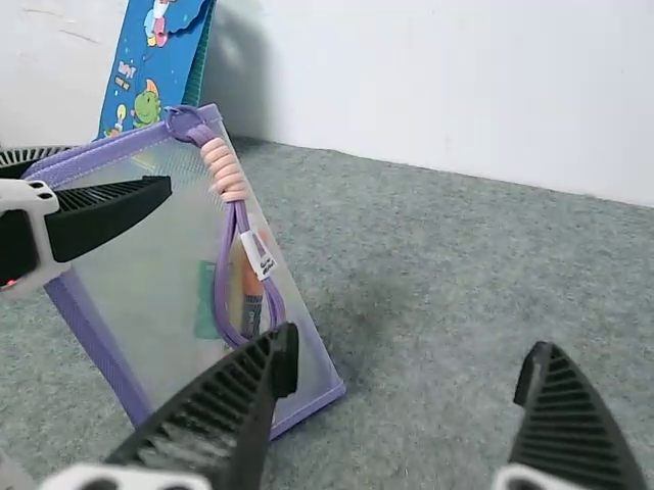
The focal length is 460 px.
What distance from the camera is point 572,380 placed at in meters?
0.10

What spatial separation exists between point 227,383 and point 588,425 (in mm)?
72

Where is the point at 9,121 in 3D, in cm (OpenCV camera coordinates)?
(-76.1, -28.7, 106.8)

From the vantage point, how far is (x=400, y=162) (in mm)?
612

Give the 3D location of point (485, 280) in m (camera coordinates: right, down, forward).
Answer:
(0.136, 0.032, 0.424)

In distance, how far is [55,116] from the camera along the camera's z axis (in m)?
0.95

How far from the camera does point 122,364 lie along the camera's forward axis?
26.5 cm

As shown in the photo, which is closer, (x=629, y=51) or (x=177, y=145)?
(x=177, y=145)

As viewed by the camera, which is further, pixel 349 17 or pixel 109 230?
pixel 349 17

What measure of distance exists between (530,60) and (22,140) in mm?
1114

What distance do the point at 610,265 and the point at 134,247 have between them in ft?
1.31

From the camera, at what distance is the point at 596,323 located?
0.37 m

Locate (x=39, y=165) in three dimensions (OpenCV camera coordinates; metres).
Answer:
(-0.147, -0.039, 0.228)

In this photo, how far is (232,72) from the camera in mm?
669

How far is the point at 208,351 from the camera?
0.28m

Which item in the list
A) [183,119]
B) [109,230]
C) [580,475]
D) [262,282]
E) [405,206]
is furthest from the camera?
[405,206]

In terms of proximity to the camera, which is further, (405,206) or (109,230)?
(405,206)

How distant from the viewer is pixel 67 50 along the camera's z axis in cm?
82.2

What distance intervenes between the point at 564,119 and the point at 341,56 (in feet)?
0.88

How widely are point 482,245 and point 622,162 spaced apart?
0.578ft

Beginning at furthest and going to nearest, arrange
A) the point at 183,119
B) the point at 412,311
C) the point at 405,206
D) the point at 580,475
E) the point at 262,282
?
the point at 405,206 > the point at 412,311 > the point at 262,282 > the point at 183,119 > the point at 580,475

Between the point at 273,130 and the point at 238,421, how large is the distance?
64.0cm

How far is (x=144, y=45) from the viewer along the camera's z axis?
61.5 cm
